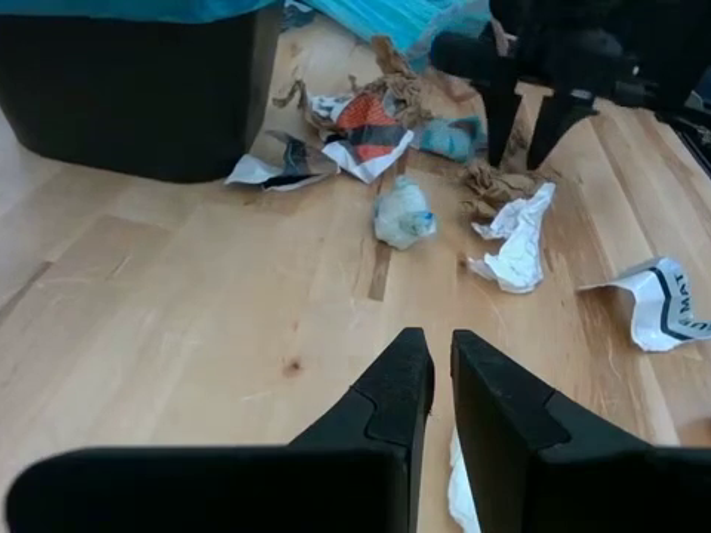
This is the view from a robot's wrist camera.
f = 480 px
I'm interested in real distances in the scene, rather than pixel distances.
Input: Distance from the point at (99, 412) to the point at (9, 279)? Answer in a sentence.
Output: The distance separating the point at (9, 279) and the point at (99, 412) is roughly 94 millimetres.
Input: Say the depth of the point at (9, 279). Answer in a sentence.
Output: In this image, the depth of the point at (9, 279) is roughly 253 millimetres.
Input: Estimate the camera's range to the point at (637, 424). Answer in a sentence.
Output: The point at (637, 424) has a depth from the camera of 256 millimetres.
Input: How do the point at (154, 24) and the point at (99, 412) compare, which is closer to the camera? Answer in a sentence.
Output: For the point at (154, 24) versus the point at (99, 412), closer to the camera is the point at (99, 412).
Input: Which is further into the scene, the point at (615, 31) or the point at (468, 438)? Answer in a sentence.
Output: Of the pair the point at (615, 31) and the point at (468, 438), the one farther out is the point at (615, 31).
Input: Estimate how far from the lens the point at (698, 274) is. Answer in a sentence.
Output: The camera's distance to the point at (698, 274) comes out to 379 millimetres.
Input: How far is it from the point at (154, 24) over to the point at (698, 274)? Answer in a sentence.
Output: A straight line from the point at (154, 24) to the point at (698, 274) would be 431 millimetres long.
